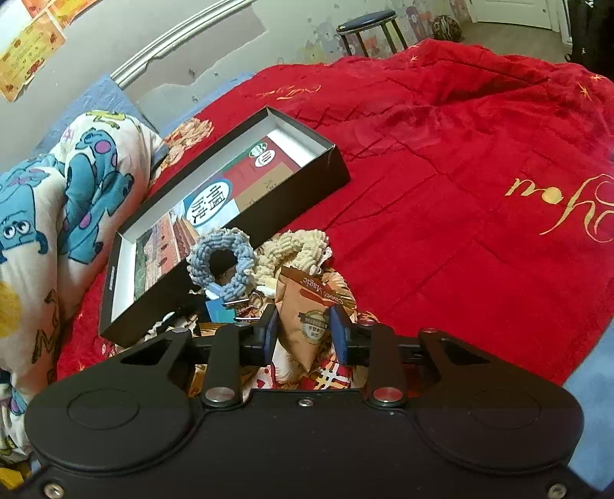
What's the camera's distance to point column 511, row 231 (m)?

~0.142 m

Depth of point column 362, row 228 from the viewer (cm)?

~21.5 cm

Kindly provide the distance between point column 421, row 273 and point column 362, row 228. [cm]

~6.5 cm

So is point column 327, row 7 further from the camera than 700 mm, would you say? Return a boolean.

true

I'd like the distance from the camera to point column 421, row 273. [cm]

~16.5 cm

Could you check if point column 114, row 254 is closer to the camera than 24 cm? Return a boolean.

false

